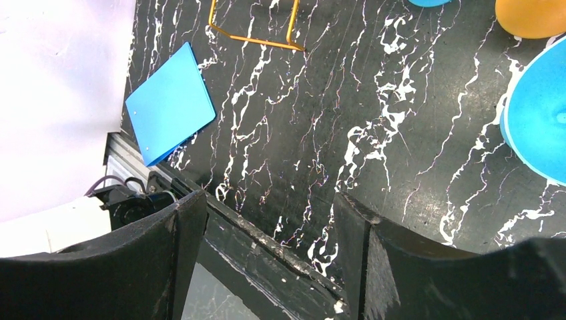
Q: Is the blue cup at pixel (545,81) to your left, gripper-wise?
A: No.
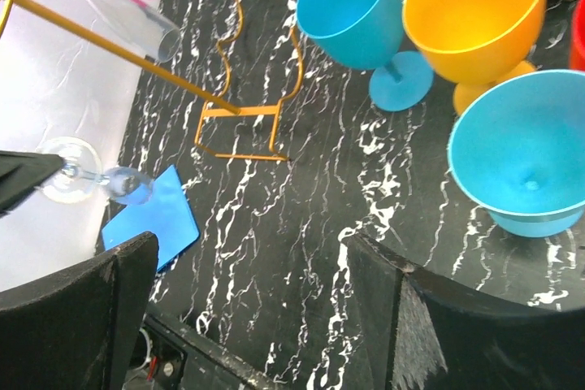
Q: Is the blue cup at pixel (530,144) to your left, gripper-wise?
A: No.
